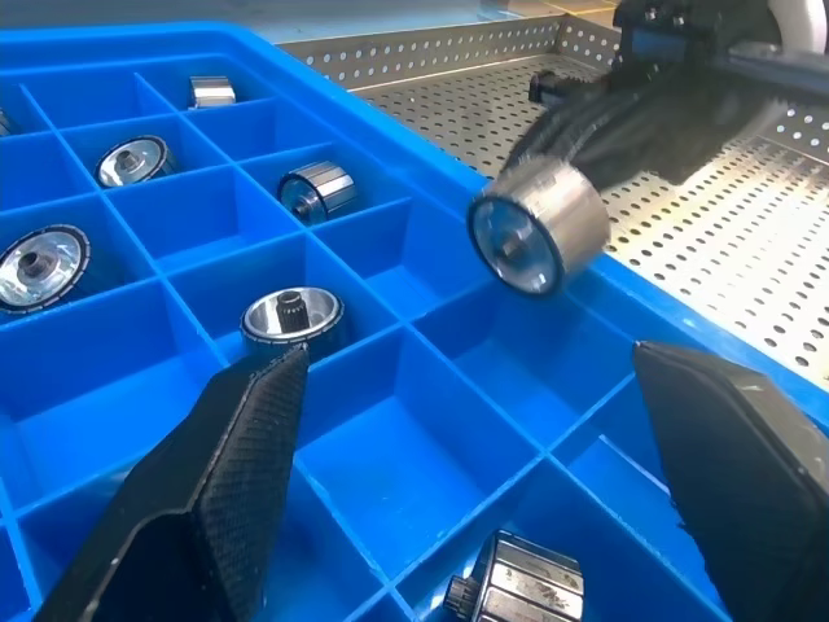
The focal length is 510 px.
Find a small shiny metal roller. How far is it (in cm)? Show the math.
Location: (211, 90)
Endpoints: (192, 92), (233, 92)
Span in pixels = 233 − 192 = 41 px
Real span ≈ 2.1 cm
Depth = focal length × real span / span in pixels = 510 × 2.1 / 41 = 26.1 cm
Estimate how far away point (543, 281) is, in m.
0.147
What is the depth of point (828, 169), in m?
0.446
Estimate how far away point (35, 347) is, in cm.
14.1
